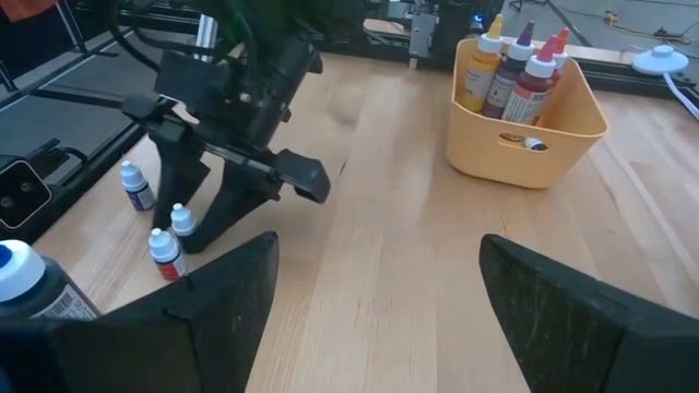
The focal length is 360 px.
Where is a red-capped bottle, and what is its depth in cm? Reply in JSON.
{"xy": [525, 104], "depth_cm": 38.8}
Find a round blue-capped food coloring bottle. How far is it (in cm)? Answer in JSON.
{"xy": [137, 187], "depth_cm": 29.6}
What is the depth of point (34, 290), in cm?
17.3
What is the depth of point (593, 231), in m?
0.332
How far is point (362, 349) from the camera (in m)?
0.239
